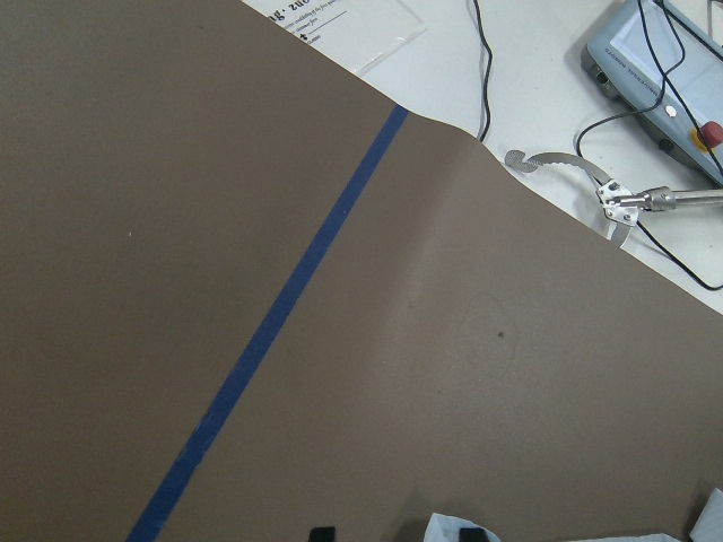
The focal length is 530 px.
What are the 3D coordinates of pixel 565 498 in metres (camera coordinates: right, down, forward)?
(0.111, 0.123, 0.288)

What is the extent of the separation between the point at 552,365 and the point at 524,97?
1.185 ft

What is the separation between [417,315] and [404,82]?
0.306m

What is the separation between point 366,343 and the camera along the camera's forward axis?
283 millimetres

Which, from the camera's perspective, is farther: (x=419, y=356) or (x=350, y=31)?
(x=350, y=31)

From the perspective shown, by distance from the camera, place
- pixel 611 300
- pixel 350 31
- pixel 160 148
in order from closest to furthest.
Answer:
pixel 160 148 < pixel 611 300 < pixel 350 31

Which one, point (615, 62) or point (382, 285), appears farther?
point (615, 62)

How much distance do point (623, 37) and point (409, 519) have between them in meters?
0.611

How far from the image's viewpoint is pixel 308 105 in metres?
0.332

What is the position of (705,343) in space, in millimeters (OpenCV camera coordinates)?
(243, 49, 370)

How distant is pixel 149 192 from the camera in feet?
0.899

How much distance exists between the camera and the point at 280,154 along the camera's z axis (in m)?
0.311

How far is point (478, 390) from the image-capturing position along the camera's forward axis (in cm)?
29.5

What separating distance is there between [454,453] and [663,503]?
13.9cm

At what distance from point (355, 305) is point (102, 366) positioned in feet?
0.417

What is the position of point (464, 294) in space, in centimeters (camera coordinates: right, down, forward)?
(6.2, 1.2, 31.7)

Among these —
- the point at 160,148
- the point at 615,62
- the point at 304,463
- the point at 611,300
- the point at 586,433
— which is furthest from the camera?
the point at 615,62

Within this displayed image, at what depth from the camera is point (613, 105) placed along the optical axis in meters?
0.622

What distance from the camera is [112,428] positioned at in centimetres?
22.6

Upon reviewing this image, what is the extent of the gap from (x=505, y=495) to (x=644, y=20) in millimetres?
628

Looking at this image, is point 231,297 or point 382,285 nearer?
point 231,297

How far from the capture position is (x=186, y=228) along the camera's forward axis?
27.3 cm

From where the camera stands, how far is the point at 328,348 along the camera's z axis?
0.899ft
